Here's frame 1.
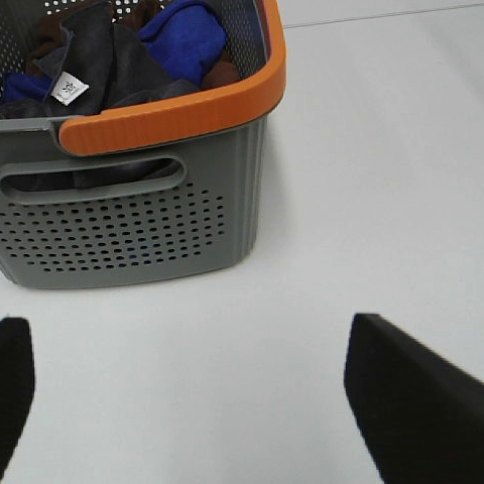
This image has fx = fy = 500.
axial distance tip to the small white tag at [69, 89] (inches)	14
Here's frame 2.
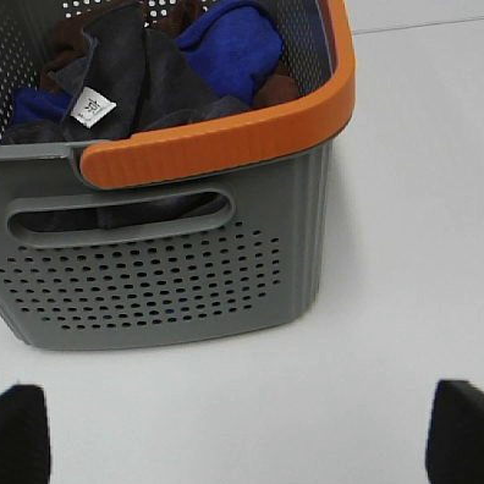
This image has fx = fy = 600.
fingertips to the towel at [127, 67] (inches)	16
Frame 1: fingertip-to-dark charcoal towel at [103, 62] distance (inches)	16
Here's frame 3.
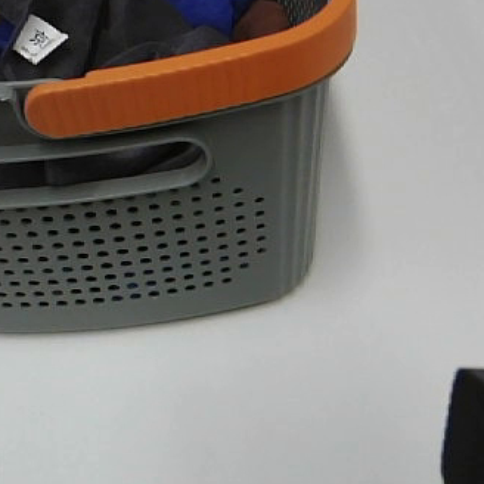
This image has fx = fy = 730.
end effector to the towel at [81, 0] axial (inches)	15
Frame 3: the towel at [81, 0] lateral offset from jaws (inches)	left 3
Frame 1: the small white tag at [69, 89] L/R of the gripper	left
